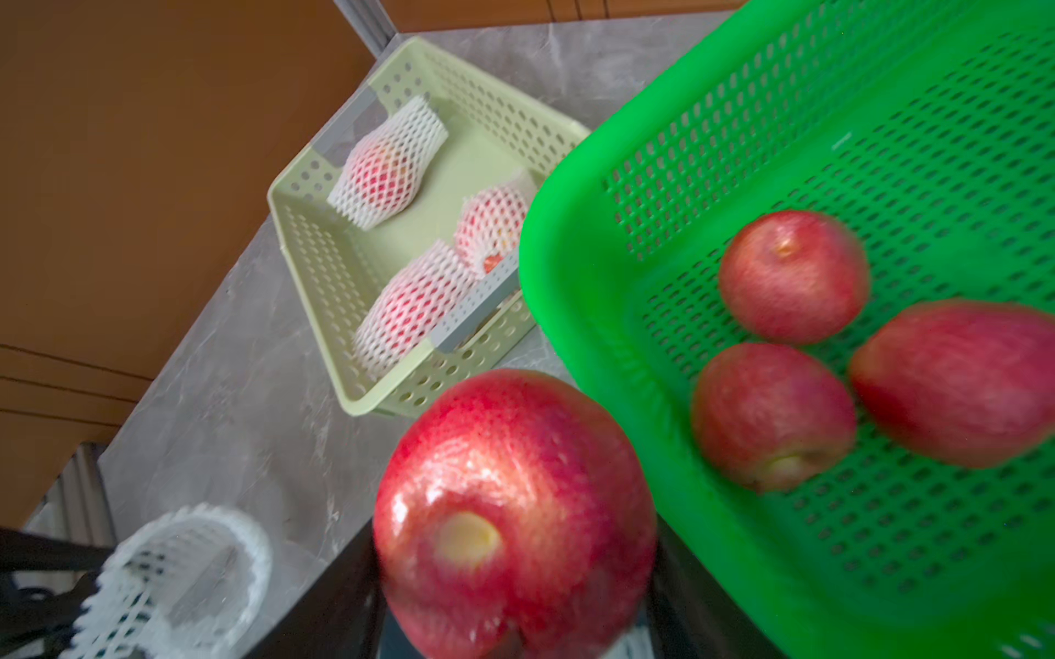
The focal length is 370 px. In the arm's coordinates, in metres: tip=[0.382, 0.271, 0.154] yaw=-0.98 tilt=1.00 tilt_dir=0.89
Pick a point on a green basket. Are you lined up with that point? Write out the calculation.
Green basket: at (571, 296)
Going straight down, the gripper lands at: (518, 532)
Error right in the picture ≈ 0.002 m
Error up in the picture ≈ 0.096 m
Picture right, in the arm's axes = (cos(yaw), sin(yaw)) = (cos(-0.98), sin(-0.98)) = (0.557, -0.830)
Picture up, in the arm's axes = (-sin(yaw), cos(yaw)) = (0.830, 0.557)
Move = error right × picture right + error up × picture up = 0.002 × (0.557, -0.830) + 0.096 × (0.830, 0.557) = (0.081, 0.052) m
Target = tip + move = (0.382, 0.271) + (0.081, 0.052) = (0.463, 0.323) m
Length of the move = √(0.081² + 0.052²) = 0.096 m
Lined up (within 0.02 m)? 0.096 ≥ 0.02, so no
